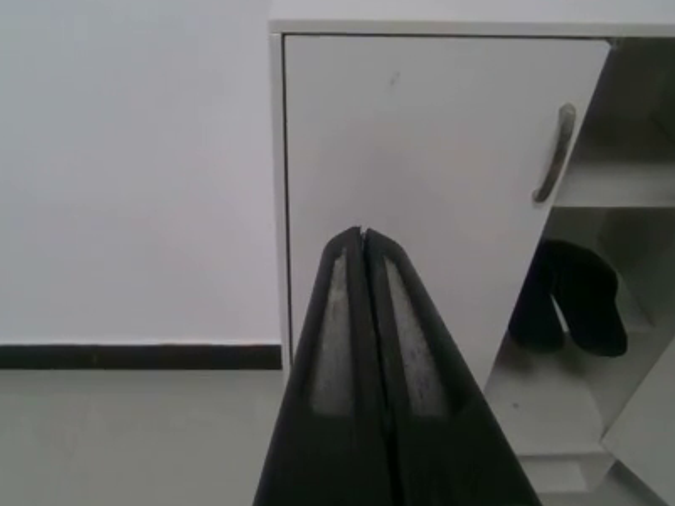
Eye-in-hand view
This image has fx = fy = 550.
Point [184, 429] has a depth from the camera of 1.01 meters.
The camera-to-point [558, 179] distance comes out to 0.51 meters.
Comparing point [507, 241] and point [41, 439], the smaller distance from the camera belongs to point [507, 241].
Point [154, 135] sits 0.77 meters from the camera.
